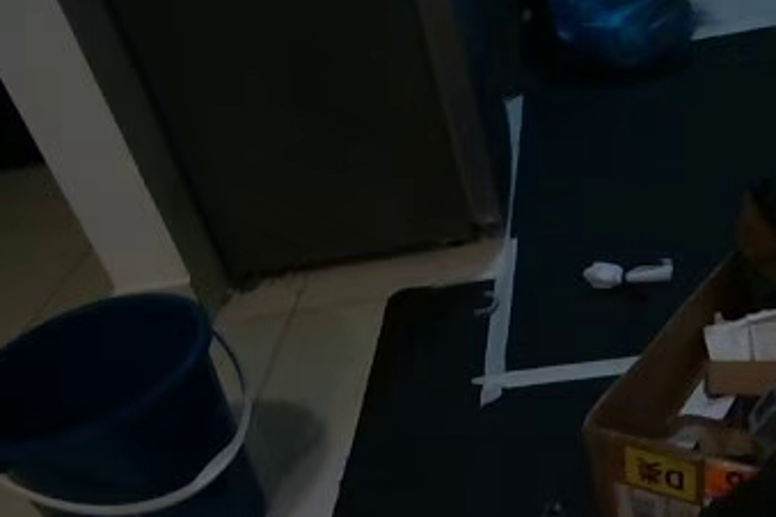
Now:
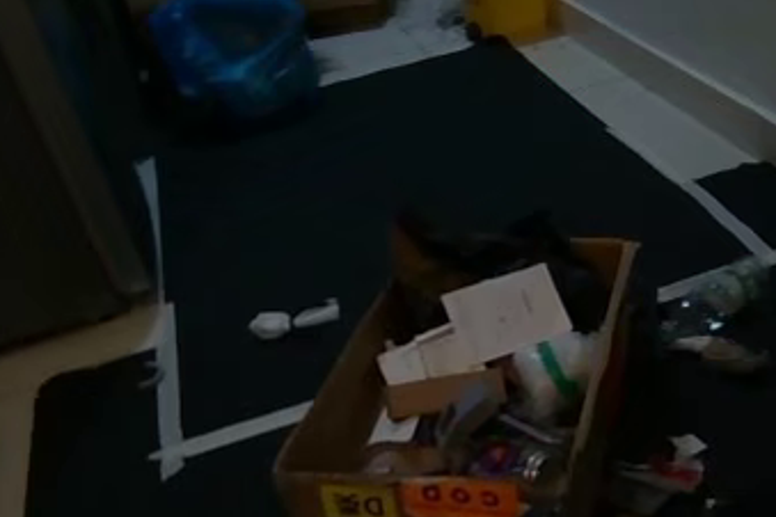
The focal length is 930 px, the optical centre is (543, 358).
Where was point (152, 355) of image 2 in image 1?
[490, 285]
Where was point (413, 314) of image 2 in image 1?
[749, 291]
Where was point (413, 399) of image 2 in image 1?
[732, 378]
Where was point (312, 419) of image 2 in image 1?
[630, 379]
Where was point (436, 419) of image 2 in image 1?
[752, 404]
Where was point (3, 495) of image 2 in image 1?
[347, 389]
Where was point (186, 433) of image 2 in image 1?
[508, 365]
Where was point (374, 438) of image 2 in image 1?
[685, 409]
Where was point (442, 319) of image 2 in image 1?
out of view
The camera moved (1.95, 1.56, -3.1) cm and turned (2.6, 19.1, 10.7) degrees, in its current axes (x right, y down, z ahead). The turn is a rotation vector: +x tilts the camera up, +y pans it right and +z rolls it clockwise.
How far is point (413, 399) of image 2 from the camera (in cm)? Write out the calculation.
Same point in image 1: (732, 378)
Lens distortion: small
Corrected for the turn = (732, 378) rotated by (-2.6, -19.1, -10.7) degrees = (425, 414)
Shift in y = 414 - 399 = 15 px
Pixels from centre = 414 - 358 = 56 px
Depth = (focal length × move down - pixels from centre × move ahead) / shift = (930 × 1.56 - 56 × (-3.1)) / 15 = (1450.8 - (-173.6)) / 15 = 1624.4 / 15 = 108.3 cm
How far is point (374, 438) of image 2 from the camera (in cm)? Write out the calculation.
Same point in image 1: (685, 409)
Lens distortion: small
Corrected for the turn = (685, 409) rotated by (-2.6, -19.1, -10.7) degrees = (385, 454)
Shift in y = 454 - 438 = 16 px
Pixels from centre = 454 - 358 = 96 px
Depth = (focal length × move down - pixels from centre × move ahead) / shift = (930 × 1.56 - 96 × (-3.1)) / 16 = (1450.8 - (-297.6)) / 16 = 1748.4 / 16 = 109.3 cm
